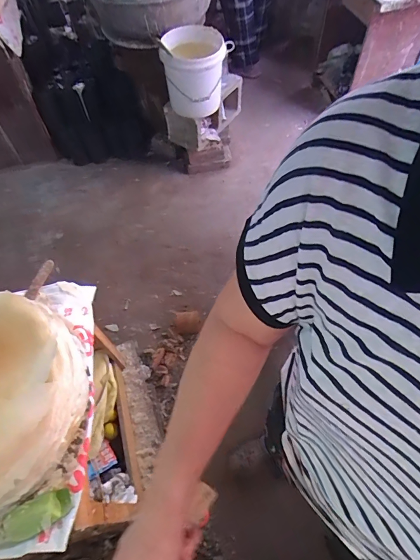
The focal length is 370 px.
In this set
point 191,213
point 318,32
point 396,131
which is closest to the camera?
point 396,131

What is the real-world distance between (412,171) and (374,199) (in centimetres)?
2.4

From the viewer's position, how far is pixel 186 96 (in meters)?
1.519

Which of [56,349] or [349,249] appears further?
[56,349]

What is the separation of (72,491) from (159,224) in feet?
4.307

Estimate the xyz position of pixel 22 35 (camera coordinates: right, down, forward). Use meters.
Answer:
(-0.784, -1.023, 1.556)

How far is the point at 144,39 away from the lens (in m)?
1.563

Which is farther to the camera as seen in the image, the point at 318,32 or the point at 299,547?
the point at 318,32

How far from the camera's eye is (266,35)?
218.6 cm

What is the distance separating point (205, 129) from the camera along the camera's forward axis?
1.716 meters

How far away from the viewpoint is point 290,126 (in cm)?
199.8

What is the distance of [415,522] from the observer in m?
0.275

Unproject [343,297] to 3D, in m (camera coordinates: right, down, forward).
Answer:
(0.090, 0.012, 0.251)

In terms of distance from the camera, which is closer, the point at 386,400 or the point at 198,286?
the point at 386,400

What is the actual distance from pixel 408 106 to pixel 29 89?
1.902 metres

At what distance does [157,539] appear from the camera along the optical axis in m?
0.361

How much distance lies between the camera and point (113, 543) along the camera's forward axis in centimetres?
98.5

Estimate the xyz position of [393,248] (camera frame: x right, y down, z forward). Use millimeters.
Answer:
(102, -17, 206)

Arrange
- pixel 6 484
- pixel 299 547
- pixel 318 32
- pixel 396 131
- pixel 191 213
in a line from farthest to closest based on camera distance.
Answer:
1. pixel 318 32
2. pixel 191 213
3. pixel 299 547
4. pixel 6 484
5. pixel 396 131

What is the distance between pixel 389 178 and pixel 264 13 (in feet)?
7.905

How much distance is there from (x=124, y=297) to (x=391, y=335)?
58.98 inches

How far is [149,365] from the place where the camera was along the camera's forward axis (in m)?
1.376

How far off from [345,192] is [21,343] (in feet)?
1.983
